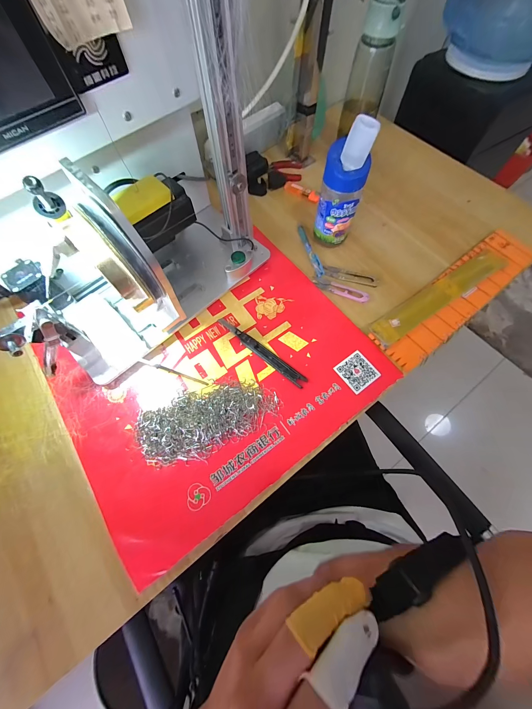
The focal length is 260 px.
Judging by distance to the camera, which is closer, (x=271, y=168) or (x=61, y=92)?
(x=61, y=92)

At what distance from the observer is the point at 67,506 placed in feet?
1.098

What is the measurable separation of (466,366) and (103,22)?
4.480 feet

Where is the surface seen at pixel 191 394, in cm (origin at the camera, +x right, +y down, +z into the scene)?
(-10.9, 5.8, 37.9)

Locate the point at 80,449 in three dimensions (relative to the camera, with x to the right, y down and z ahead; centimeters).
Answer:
(-25.6, 13.1, 35.6)

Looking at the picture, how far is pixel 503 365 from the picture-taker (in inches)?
42.47

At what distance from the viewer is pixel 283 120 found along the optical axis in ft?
1.917

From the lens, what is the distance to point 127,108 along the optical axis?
291mm

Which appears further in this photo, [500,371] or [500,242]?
[500,371]

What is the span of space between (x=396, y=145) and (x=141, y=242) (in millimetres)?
650

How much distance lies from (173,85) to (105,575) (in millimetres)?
587

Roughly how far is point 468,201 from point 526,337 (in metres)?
1.001

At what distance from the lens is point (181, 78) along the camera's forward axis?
1.009ft

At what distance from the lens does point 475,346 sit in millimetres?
1109

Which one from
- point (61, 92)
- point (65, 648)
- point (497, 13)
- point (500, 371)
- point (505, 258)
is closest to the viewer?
point (61, 92)

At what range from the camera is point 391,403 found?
3.809 feet

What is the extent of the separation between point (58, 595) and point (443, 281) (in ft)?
2.240

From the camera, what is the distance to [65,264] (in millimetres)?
403

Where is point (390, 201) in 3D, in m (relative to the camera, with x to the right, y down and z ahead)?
(0.257, -0.316, 0.535)

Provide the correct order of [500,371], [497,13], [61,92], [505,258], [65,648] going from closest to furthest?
[61,92] < [65,648] < [505,258] < [497,13] < [500,371]

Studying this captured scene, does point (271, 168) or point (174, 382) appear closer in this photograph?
point (174, 382)

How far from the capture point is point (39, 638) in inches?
11.21

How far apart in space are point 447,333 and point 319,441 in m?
0.263
